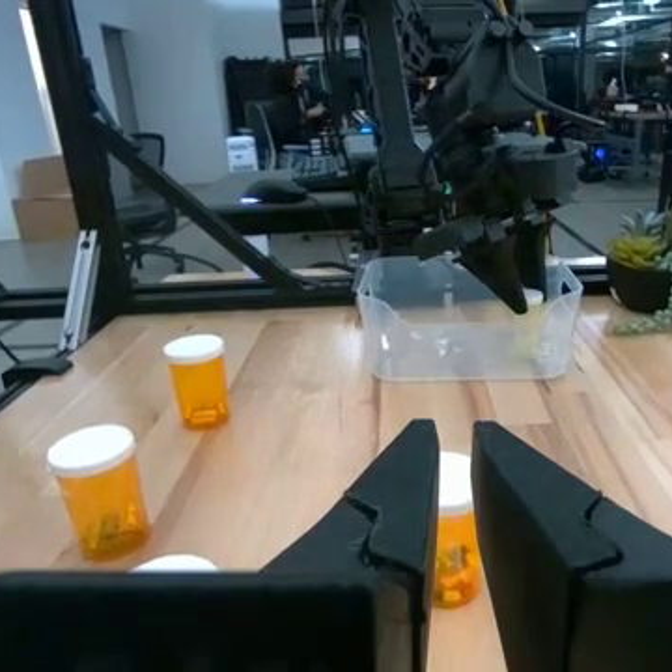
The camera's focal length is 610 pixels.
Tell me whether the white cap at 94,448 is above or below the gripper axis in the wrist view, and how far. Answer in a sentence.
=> I'd say 11.7 centimetres down.
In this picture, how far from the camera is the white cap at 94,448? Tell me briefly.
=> Estimated at 33.4 centimetres.
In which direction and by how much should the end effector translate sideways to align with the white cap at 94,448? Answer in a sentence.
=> That's 18.1 centimetres to the left.
